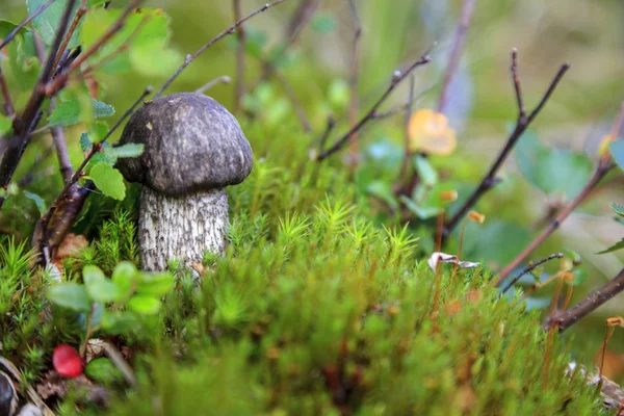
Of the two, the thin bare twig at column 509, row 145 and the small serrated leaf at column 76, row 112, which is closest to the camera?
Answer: the small serrated leaf
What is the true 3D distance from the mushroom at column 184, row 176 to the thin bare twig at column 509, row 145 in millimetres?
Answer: 158 millimeters
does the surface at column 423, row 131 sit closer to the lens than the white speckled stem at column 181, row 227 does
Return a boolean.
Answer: false
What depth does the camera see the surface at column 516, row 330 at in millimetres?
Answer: 249 millimeters
